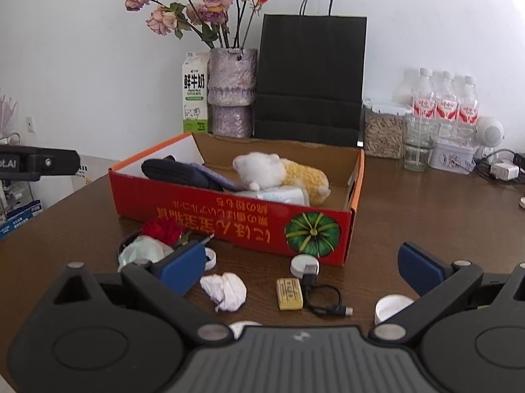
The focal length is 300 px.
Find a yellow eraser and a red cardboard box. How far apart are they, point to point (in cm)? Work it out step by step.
Yellow eraser: at (289, 293), depth ≈ 26.3 cm
Red cardboard box: at (237, 224), depth ≈ 32.7 cm
Difference in the image plane ≈ 8.1 cm
Depth difference = 32.7 − 26.3 = 6.4 cm
Straight-line distance = √(difference in the image plane² + depth difference²) = √(8.1² + 6.4²) = 10.3 cm
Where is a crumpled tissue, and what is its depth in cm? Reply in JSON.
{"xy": [225, 288], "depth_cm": 24.8}
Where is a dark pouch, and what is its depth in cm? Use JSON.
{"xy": [176, 174], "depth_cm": 32.2}
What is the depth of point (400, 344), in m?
0.05
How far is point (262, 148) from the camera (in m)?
0.54
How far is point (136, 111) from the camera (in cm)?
92.4
